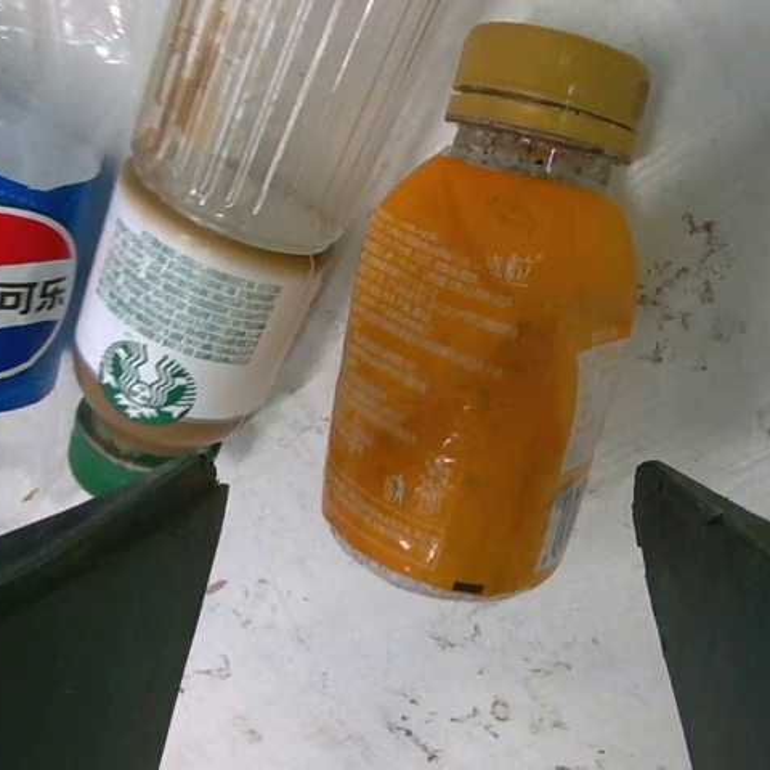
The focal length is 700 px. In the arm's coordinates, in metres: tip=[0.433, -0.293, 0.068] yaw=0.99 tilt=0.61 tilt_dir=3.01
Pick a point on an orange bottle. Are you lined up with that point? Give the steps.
Orange bottle: at (478, 369)
Spot straight below the gripper: (423, 472)
Error right in the image ≈ 0.012 m
Error up in the image ≈ 0.025 m
Image right, in the arm's axes = (cos(yaw), sin(yaw)) = (cos(0.99), sin(0.99)) = (0.549, 0.836)
Image up, in the arm's axes = (-sin(yaw), cos(yaw)) = (-0.836, 0.549)
Move = error right · image right + error up · image up = 0.012 · (0.549, 0.836) + 0.025 · (-0.836, 0.549) = (-0.014, 0.024) m
Target = tip + move = (0.433, -0.293) + (-0.014, 0.024) = (0.419, -0.269) m
Distance to move = √((-0.014)² + 0.024²) = 0.028 m
Lined up (within 0.02 m)? 0.028 ≥ 0.02, so no
